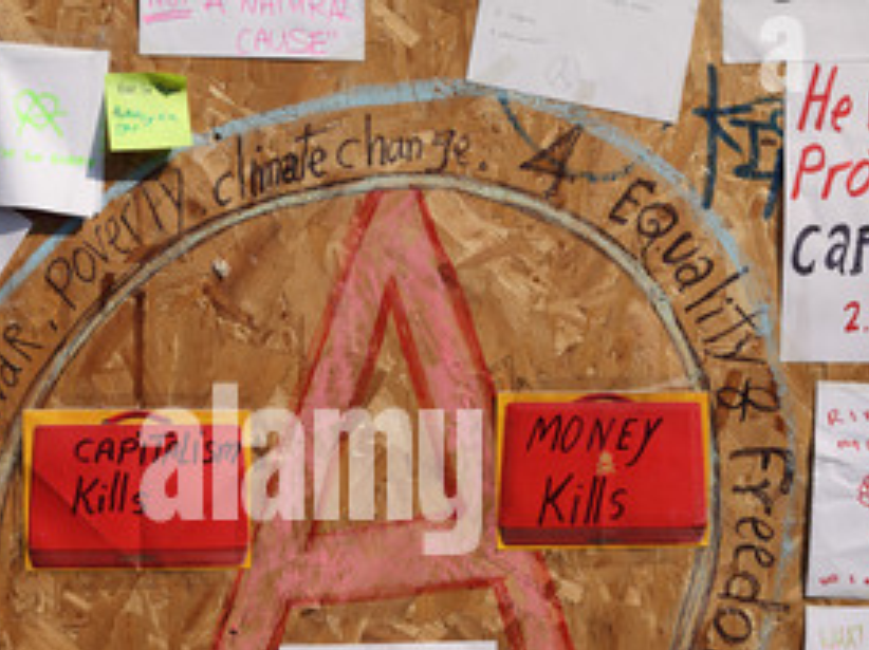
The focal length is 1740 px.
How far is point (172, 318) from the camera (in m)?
1.58
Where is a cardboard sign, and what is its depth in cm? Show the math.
Location: (134, 489)
Endpoints: (26, 480), (242, 499)
Span in pixels = sqrt((242 - 26)**2 + (499 - 480)**2) = 217 px
Physical span ~ 19.8 cm
Depth = focal length * physical span / span in pixels = 1740 * 19.8 / 217 = 158.8 cm
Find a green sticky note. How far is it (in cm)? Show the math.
Location: (147, 112)
Endpoints: (106, 96), (188, 128)
Span in pixels = sqrt((188 - 106)**2 + (128 - 96)**2) = 88 px
Physical span ~ 7.9 cm
Depth = focal length * physical span / span in pixels = 1740 * 7.9 / 88 = 156.2 cm
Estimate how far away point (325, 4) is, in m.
1.56
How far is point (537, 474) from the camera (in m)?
1.60
